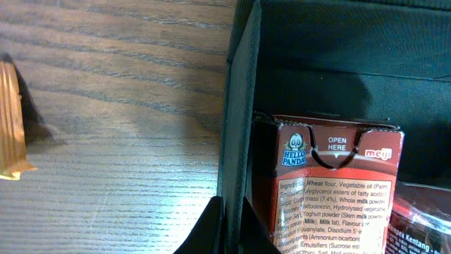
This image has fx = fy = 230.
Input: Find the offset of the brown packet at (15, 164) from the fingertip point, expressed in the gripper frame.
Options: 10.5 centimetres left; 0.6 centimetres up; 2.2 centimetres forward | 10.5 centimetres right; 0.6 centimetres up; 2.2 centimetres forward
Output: 10.5 centimetres left; 0.6 centimetres up; 2.2 centimetres forward
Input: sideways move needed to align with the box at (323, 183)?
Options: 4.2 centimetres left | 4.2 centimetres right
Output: 4.2 centimetres right
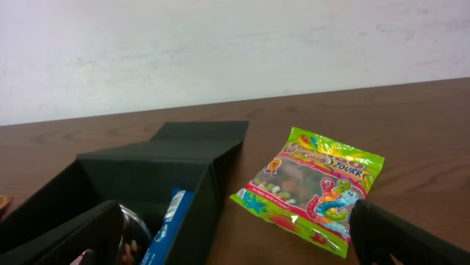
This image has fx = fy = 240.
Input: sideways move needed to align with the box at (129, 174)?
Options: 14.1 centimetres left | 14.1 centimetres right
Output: 14.1 centimetres left
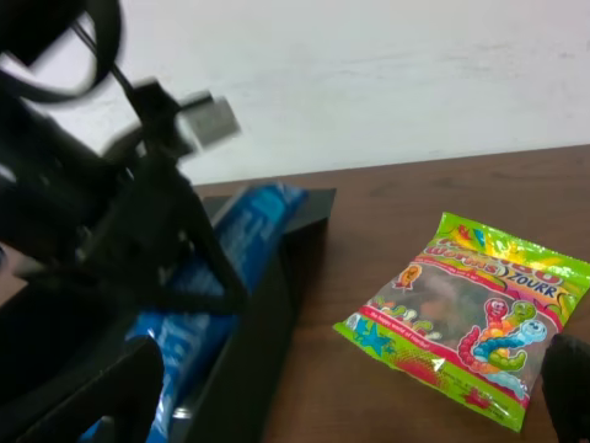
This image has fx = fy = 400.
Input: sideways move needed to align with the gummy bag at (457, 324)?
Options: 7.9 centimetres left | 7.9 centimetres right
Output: 7.9 centimetres right
